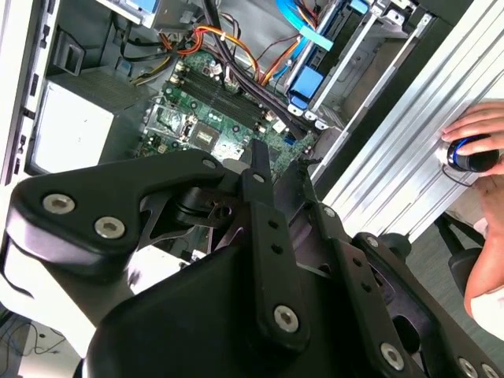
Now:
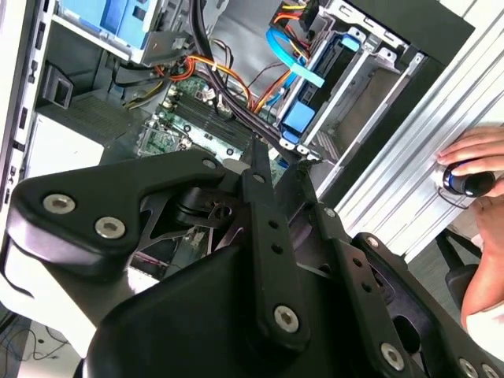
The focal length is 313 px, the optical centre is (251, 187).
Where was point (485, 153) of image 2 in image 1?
[489, 130]
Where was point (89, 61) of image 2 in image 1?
[97, 36]
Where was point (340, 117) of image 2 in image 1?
[345, 94]
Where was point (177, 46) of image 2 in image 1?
[185, 20]
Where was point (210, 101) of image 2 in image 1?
[217, 76]
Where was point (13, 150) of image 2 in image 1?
[24, 118]
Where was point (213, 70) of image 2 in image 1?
[221, 40]
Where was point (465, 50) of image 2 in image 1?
[469, 25]
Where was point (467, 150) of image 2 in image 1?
[471, 126]
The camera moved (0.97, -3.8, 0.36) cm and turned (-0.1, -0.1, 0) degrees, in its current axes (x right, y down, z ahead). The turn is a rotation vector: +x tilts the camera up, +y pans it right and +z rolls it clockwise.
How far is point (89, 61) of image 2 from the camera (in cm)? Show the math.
Match in image 1: (97, 36)
Lens distortion: small
With the camera's turn undone = (97, 36) rotated by (0.1, 0.1, 0) degrees = (98, 35)
Disparity in y = 35 - 61 = -26 px
Pixels from centre = 35 - 187 = -152 px
Depth = (focal length × move down - pixels from centre × move ahead) / disparity = (313 × (-3.8) - (-152) × 0.36) / (-26) = (-1189.4 - (-54.72)) / (-26) = -1134.68 / (-26) = 43.6 cm
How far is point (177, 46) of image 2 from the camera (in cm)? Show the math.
Match in image 1: (185, 20)
Lens distortion: small
With the camera's turn undone = (185, 20) rotated by (0.1, 0.1, 0) degrees = (186, 19)
Disparity in y = 19 - 46 = -27 px
Pixels from centre = 19 - 187 = -168 px
Depth = (focal length × move down - pixels from centre × move ahead) / disparity = (313 × (-3.8) - (-168) × 0.36) / (-27) = (-1189.4 - (-60.48)) / (-27) = -1128.92 / (-27) = 41.8 cm
